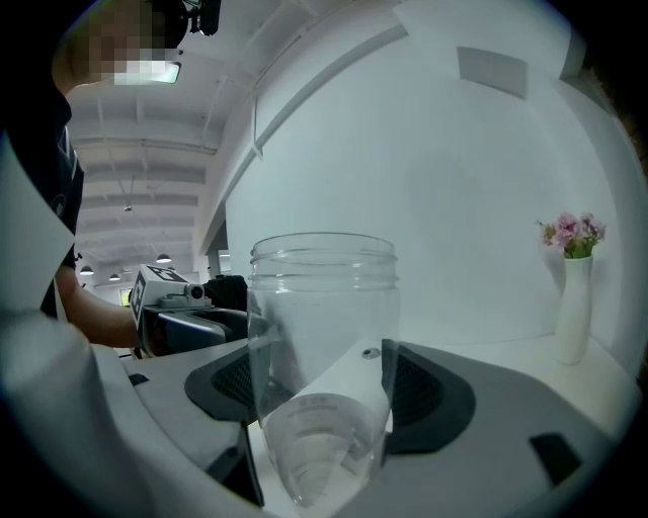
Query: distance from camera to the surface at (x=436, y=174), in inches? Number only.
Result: 14.4
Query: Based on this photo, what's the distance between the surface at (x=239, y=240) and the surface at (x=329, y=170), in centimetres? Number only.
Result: 117.1
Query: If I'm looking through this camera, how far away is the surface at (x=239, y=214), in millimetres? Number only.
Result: 1365
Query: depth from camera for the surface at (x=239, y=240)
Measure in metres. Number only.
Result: 1.385
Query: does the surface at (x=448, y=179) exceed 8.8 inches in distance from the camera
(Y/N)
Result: Y
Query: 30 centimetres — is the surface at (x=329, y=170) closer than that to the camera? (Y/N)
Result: N
